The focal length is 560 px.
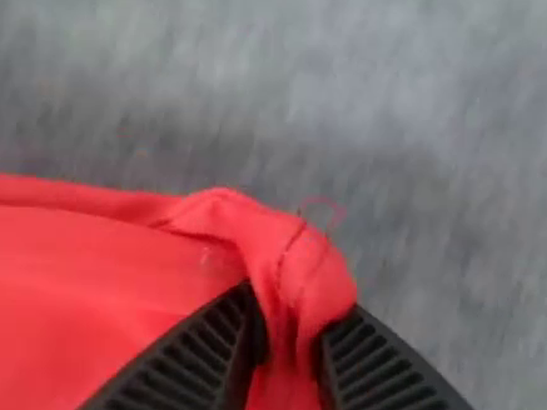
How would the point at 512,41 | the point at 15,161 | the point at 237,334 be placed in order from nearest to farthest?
the point at 237,334 < the point at 15,161 < the point at 512,41

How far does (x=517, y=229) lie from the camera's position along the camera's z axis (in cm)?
22.0

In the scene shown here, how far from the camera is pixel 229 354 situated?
0.356 feet

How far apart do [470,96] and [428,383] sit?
15.9 cm

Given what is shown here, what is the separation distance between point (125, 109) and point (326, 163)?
0.246 ft

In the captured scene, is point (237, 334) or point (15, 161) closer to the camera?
point (237, 334)

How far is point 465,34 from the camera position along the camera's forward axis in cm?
22.6

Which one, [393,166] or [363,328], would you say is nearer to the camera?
[363,328]

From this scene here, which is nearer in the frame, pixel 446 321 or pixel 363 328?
pixel 363 328

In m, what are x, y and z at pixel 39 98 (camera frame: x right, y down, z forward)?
(-0.080, -0.037, 0.205)

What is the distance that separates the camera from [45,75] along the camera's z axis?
8.09 inches

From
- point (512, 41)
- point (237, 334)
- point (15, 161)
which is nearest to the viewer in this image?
point (237, 334)

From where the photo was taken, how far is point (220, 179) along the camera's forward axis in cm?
20.9

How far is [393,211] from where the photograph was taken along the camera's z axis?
0.706 ft

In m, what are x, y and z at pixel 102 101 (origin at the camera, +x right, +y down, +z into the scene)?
(-0.060, -0.037, 0.207)

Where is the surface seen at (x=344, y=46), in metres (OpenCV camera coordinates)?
(0.028, -0.062, 0.220)

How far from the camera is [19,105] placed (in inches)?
8.02

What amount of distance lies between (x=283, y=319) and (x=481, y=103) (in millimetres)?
147

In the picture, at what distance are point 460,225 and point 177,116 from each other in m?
0.12

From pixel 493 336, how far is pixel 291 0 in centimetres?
15.3

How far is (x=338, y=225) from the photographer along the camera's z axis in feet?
0.70

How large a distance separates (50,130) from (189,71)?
0.05 metres

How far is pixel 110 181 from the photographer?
0.671 feet
